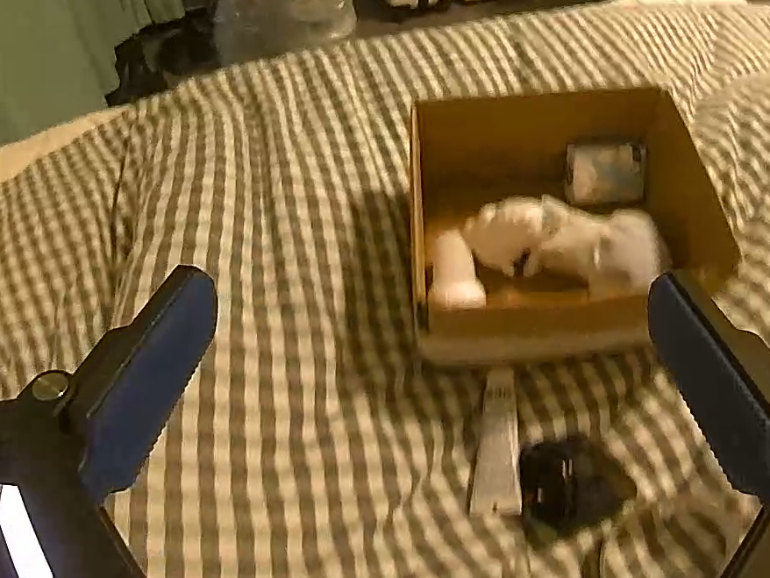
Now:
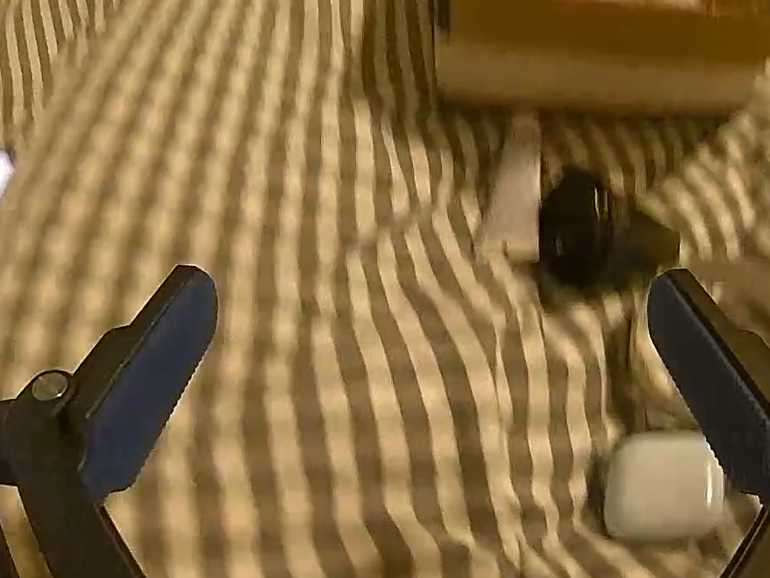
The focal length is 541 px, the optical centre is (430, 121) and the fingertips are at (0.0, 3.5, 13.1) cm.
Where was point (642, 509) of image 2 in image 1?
out of view
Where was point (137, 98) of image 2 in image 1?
[166, 434]
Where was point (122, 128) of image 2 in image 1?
[163, 467]
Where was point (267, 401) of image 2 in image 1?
out of view
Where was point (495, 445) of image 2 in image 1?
out of view
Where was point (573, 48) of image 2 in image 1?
[539, 331]
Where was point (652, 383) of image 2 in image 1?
out of view
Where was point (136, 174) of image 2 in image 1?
[182, 507]
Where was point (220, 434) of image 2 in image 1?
out of view
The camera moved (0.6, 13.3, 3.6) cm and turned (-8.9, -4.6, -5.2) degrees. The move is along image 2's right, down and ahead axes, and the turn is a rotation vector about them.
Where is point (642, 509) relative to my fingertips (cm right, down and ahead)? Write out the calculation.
Match in image 1: out of view, so can't triangulate
Depth by eye ≈ 15.5 cm
Right of the camera ≈ 8.1 cm
Down from the camera ≈ 14.8 cm
From the fingertips = (right, down, depth) - fingertips = (8.1, 14.8, 15.5) - (0.0, 3.5, 13.1) = (8.1, 11.3, 2.4) cm
Between the fingers? no
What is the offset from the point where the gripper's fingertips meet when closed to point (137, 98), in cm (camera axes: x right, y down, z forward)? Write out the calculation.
Match in image 1: (166, 434)
Lens distortion: too large to triangulate
Depth by eye ≈ 23.8 cm
Right of the camera ≈ -14.4 cm
Down from the camera ≈ -1.1 cm
From the fingertips = (right, down, depth) - fingertips = (-14.4, -1.1, 23.8) - (0.0, 3.5, 13.1) = (-14.4, -4.6, 10.7) cm
Between the fingers? no
